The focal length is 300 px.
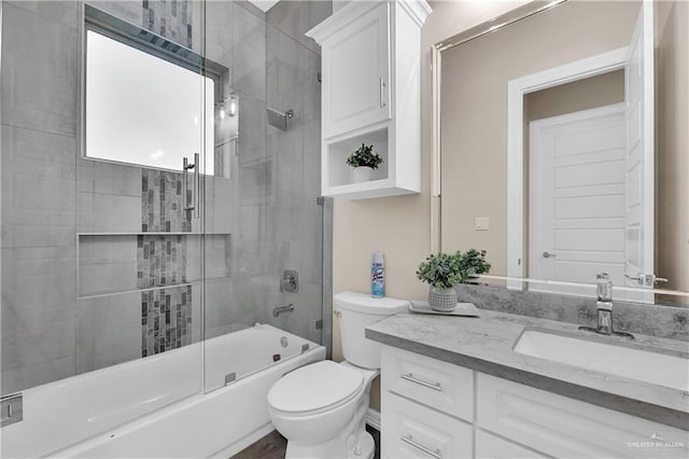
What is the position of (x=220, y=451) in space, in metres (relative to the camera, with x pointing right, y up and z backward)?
(-0.61, -1.08, -1.47)

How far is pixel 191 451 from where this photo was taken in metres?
1.37

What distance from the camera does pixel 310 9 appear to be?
6.89 feet

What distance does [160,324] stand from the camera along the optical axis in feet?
6.22

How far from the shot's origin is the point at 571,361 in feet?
3.19

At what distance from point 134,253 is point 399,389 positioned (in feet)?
5.69

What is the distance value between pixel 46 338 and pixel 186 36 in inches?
77.6

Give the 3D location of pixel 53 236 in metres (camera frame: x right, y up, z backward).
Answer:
(-1.51, -0.04, -1.56)

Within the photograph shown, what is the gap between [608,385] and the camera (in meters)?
0.67

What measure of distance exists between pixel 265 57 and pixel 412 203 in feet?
4.42

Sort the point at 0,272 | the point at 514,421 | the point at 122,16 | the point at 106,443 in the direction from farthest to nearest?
the point at 122,16, the point at 0,272, the point at 106,443, the point at 514,421

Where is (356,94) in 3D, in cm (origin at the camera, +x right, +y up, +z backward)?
(6, 68, -151)

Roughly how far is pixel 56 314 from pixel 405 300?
5.96 ft

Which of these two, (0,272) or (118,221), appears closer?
(0,272)

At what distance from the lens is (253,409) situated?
5.27 feet

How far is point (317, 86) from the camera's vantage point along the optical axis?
79.2 inches

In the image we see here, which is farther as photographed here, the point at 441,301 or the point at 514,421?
the point at 441,301

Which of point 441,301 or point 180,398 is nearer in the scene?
point 441,301

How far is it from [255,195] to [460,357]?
1428mm

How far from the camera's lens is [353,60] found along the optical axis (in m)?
1.52

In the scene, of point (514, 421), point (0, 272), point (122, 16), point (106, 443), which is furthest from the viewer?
point (122, 16)

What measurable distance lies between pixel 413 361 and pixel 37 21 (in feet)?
7.76

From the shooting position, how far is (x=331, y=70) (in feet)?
5.32
